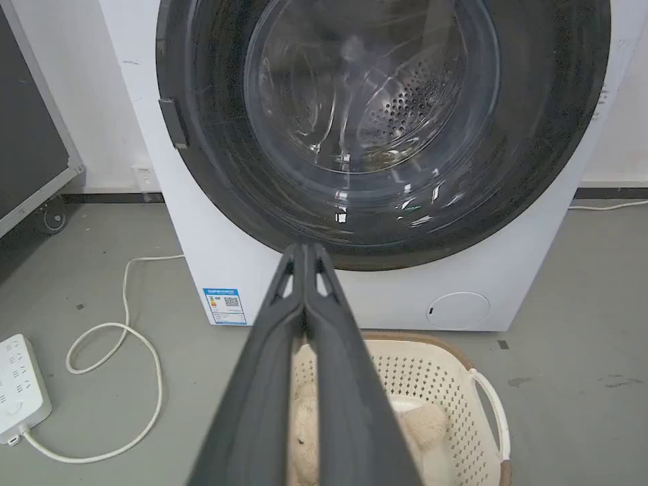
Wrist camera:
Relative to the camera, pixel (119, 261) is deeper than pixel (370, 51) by 20.3 inches.
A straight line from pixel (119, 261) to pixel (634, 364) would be 48.1 inches long.
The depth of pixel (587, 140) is 16.2 inches.
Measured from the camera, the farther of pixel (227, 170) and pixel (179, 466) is pixel (179, 466).
